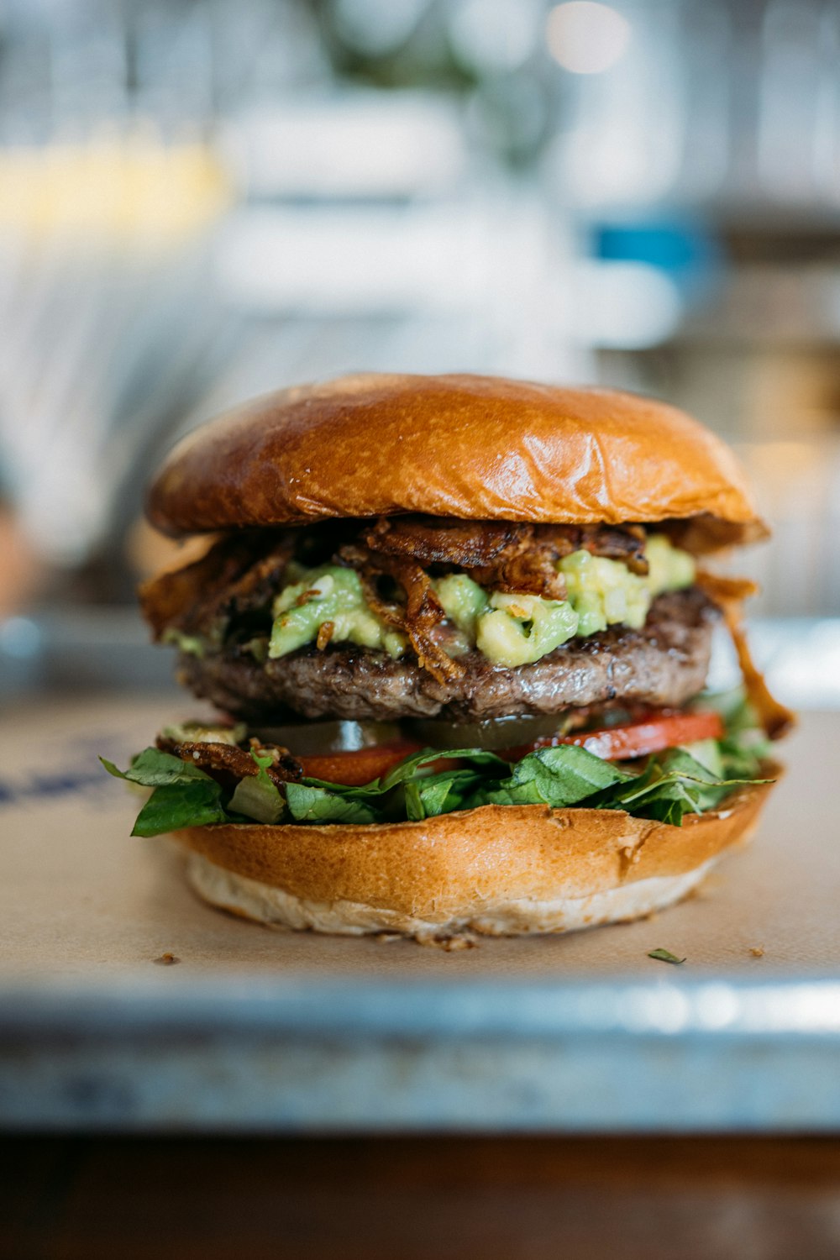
how wide would u say the burger is
[cm] Don't use digits.
Answer: eleven centimetres
How long is the beef patty at pixel (481, 685) at its longest point? [cm] Don't use digits.
Answer: nine centimetres
i need the depth for the beef patty at pixel (481, 685)
[cm] Don't use digits.
Answer: twenty-seven centimetres
What depth does the camera see the bottom bun at pixel (462, 868) at? [cm] Don't use digits.
Answer: twenty-six centimetres
how big is the top bun at pixel (454, 459) lengthwise
[cm] Don't use digits.
Answer: ten centimetres
